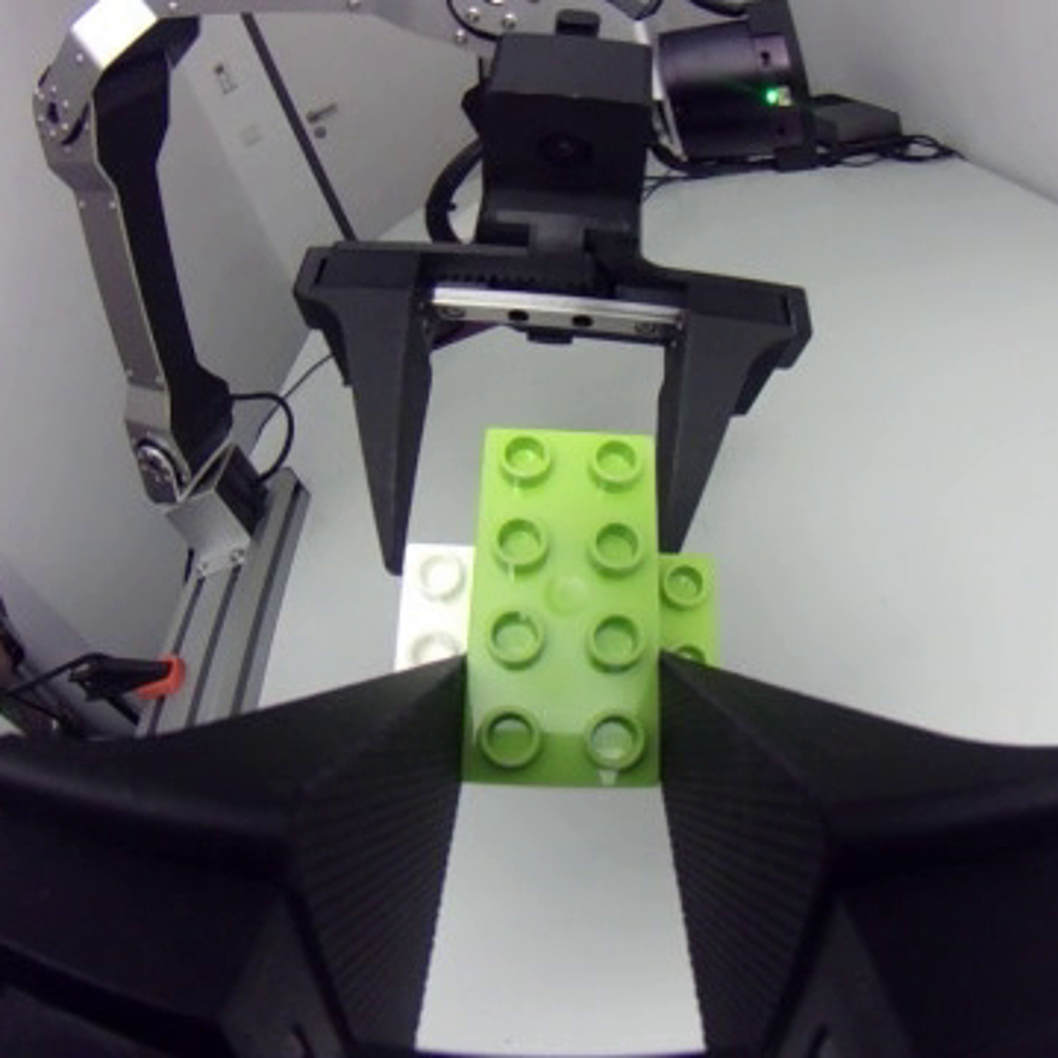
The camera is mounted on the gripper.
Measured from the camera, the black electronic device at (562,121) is 15.4cm away.
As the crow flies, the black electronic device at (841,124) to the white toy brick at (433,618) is 98.0cm.
